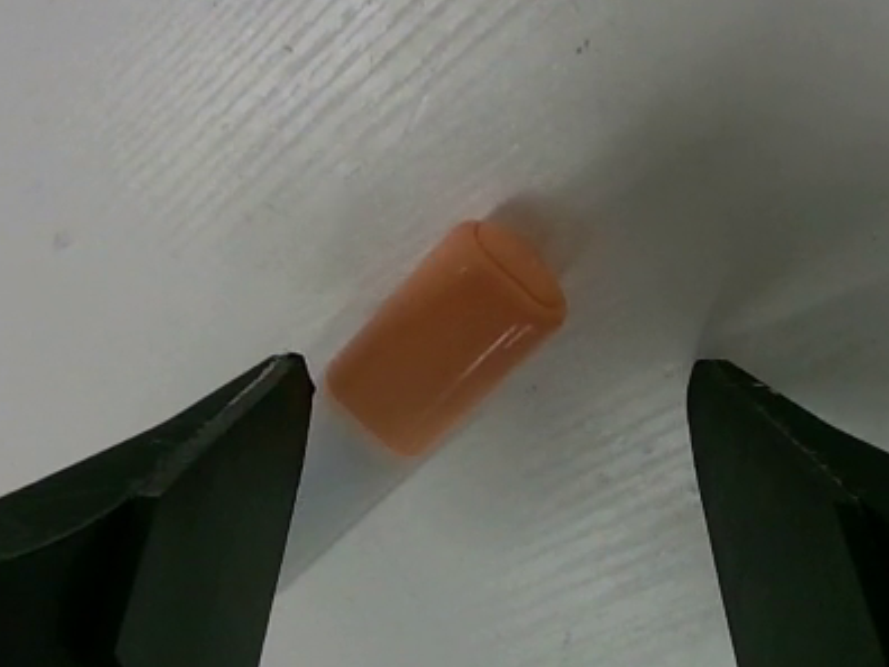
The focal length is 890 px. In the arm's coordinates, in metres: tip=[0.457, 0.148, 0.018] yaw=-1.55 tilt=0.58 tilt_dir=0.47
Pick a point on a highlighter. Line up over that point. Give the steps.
Highlighter: at (447, 337)
Going straight down, the gripper lands at: (495, 378)
Error right in the picture ≈ -0.007 m
Error up in the picture ≈ 0.008 m
Picture right, in the arm's axes = (cos(yaw), sin(yaw)) = (cos(-1.55), sin(-1.55)) = (0.021, -1.000)
Picture up, in the arm's axes = (-sin(yaw), cos(yaw)) = (1.000, 0.021)
Move = error right × picture right + error up × picture up = -0.007 × (0.021, -1.000) + 0.008 × (1.000, 0.021) = (0.008, 0.007) m
New position = tip + move = (0.457, 0.148) + (0.008, 0.007) = (0.465, 0.155) m
Length of the move = √(0.008² + 0.007²) = 0.011 m
Already lined up (within 0.02 m)? 0.011 < 0.02, so yes
